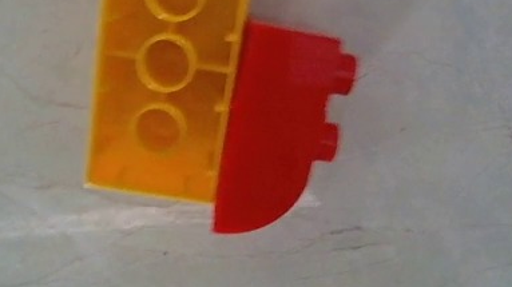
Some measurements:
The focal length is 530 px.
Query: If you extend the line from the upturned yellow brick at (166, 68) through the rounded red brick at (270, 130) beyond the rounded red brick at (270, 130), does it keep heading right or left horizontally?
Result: right
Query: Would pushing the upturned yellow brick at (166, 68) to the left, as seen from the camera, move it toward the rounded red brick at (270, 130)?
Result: no
